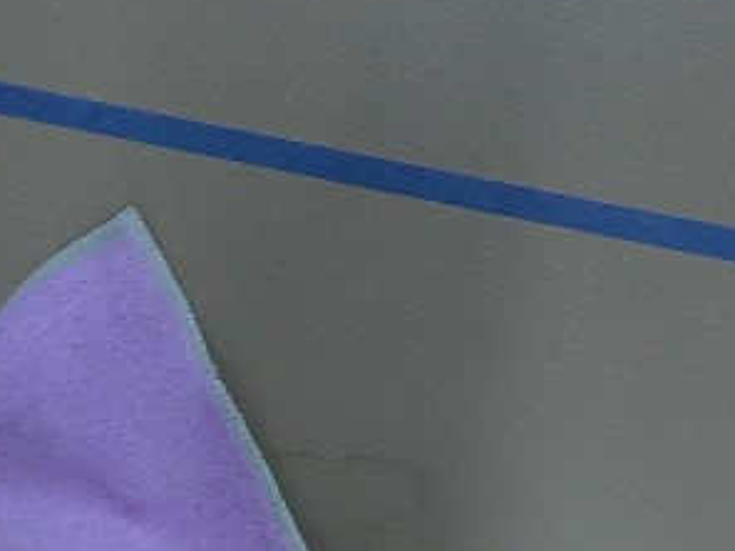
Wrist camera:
### What distance separates point (460, 388) from the camera? In metres, please.
0.364

### What distance separates point (127, 497) from the camera? In metres, please.
0.374

### What distance separates point (117, 254) from the camera? In metres, please.
0.379

### What distance separates point (254, 155) from the camera? In metres, please.
0.377

### What distance separates point (227, 306) from the camera? In metres, please.
0.377

### What distance separates point (671, 515) from the camera? In metres, please.
0.351

